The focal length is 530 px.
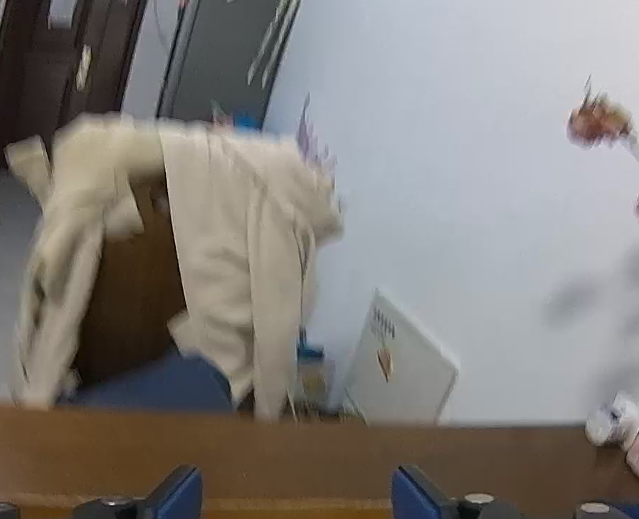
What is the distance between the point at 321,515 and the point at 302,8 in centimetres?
263.6

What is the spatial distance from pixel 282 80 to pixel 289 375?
1992 millimetres

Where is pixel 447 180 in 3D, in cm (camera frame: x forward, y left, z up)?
(125.0, -30.5, 19.5)

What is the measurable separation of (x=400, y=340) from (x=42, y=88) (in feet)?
12.498

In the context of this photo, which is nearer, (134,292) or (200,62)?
(134,292)

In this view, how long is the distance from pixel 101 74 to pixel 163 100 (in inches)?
67.35

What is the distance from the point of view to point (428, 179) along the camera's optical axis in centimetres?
133.1

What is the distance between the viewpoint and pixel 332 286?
1.735 m

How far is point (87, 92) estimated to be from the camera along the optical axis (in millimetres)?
3888

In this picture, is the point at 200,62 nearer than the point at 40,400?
No

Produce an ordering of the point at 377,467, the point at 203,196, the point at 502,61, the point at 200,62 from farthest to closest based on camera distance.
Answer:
1. the point at 200,62
2. the point at 502,61
3. the point at 203,196
4. the point at 377,467

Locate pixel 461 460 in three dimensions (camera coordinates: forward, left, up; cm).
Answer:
(49.0, -14.4, -19.6)

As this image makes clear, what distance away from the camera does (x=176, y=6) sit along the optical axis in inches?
152.64

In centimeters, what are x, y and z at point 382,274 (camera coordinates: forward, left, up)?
(146.9, -17.4, -4.0)

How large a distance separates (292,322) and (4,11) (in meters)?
4.107

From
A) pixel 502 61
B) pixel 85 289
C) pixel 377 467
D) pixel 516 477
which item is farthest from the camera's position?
pixel 502 61

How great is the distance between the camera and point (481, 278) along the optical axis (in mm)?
1091

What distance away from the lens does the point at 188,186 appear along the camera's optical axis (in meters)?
0.879

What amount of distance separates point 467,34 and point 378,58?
1.608 feet

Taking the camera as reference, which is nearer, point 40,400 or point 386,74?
point 40,400

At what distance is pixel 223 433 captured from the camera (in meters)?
0.429

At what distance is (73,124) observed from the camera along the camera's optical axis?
12.866ft

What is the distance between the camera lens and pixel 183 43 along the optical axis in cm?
251.3
